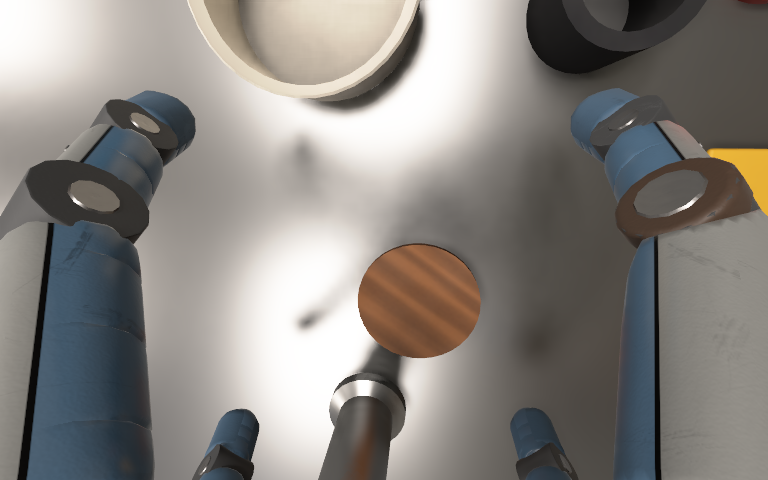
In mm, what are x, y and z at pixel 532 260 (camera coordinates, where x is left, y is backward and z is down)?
(-88, -222, 12)

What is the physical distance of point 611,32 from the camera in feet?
0.477

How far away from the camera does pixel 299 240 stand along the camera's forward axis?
234 millimetres

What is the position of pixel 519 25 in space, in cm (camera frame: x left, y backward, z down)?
(-6.9, -19.2, -11.0)

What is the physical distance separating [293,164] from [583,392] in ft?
0.760

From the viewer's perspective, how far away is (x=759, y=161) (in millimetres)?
192

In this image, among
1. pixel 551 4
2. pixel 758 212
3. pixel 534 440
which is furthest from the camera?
pixel 534 440

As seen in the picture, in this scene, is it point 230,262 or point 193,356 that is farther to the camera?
point 193,356

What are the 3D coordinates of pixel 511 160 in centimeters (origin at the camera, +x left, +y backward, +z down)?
(-7.1, -20.9, -4.4)

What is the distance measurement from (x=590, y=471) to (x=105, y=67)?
15.76 inches

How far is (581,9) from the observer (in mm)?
144

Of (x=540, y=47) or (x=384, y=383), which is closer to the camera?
(x=540, y=47)

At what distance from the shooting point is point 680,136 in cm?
9.0

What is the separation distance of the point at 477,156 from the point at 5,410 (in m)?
0.203

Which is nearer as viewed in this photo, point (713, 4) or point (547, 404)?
point (713, 4)

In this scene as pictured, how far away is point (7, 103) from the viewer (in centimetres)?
23.1

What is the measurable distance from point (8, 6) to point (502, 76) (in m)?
0.285

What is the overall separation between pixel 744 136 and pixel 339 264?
0.229 metres

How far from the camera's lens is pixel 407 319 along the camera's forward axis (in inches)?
9.27

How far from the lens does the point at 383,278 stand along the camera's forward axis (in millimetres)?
230

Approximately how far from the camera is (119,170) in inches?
3.38

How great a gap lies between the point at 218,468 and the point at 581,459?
0.752 feet

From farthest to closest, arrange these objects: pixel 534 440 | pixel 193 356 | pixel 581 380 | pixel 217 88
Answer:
pixel 193 356, pixel 581 380, pixel 217 88, pixel 534 440
